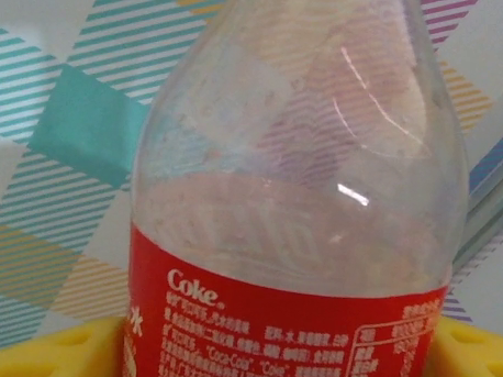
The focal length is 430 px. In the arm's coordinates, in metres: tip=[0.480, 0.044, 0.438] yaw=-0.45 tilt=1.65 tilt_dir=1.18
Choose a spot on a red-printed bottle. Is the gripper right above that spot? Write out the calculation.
Red-printed bottle: at (301, 186)
Spot straight below the gripper: (269, 340)
Error right in the picture ≈ -0.018 m (as if seen from straight overhead; perspective puts the point's pixel right of the landing spot)
Error up in the picture ≈ -0.007 m (as if seen from straight overhead; perspective puts the point's pixel above the landing spot)
Picture right, in the arm's axes = (cos(yaw), sin(yaw)) = (cos(-0.45), sin(-0.45)) = (0.900, -0.435)
Picture up, in the arm's axes = (-sin(yaw), cos(yaw)) = (0.435, 0.900)
Move = error right × picture right + error up × picture up = -0.018 × (0.900, -0.435) + (-0.007) × (0.435, 0.900) = (-0.019, 0.002) m
New position = tip + move = (0.480, 0.044) + (-0.019, 0.002) = (0.461, 0.046) m
Length of the move = √((-0.019)² + 0.002²) = 0.019 m
Lined up (within 0.02 m)? 0.019 < 0.02, so yes
